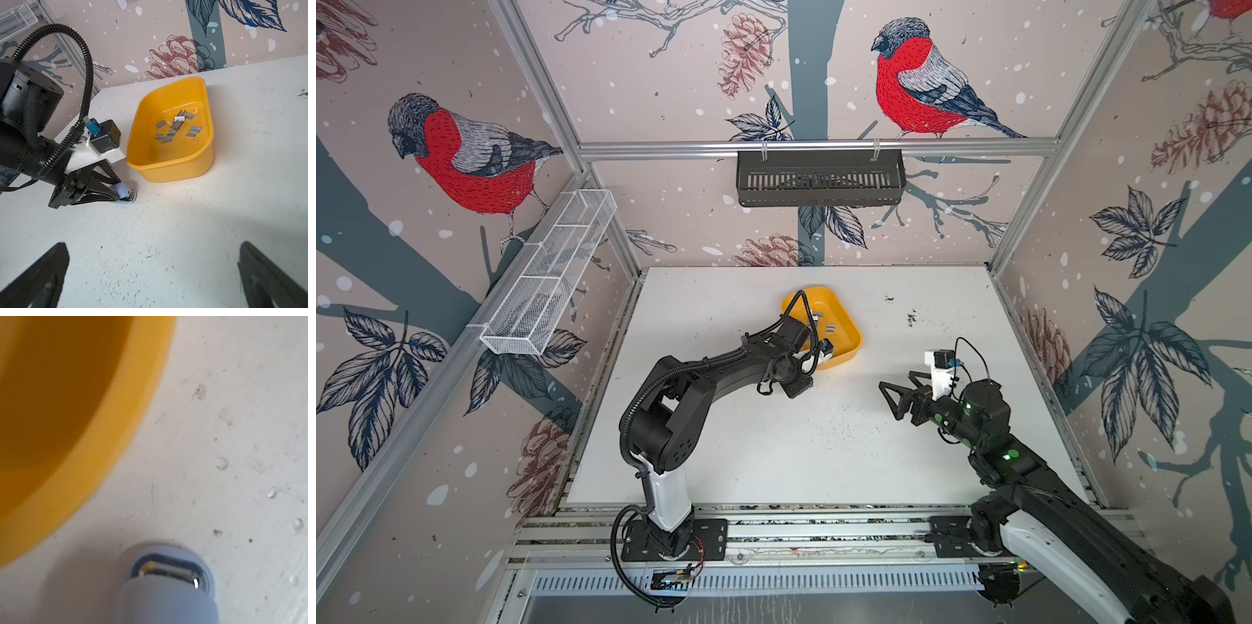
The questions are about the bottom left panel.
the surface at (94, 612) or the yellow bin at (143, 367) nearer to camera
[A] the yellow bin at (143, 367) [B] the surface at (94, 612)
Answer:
A
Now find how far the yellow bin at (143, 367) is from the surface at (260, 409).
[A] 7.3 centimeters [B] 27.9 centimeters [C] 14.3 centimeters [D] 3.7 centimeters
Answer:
A
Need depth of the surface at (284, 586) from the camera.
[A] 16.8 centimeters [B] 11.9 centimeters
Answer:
B
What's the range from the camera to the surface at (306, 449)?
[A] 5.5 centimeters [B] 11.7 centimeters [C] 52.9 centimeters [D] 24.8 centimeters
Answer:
B
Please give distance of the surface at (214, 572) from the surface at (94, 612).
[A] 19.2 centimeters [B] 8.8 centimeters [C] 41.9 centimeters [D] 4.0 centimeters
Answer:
D
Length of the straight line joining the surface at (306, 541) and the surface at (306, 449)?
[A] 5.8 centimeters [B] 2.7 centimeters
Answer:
B
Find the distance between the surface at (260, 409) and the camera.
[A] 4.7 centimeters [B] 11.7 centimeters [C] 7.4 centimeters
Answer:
B
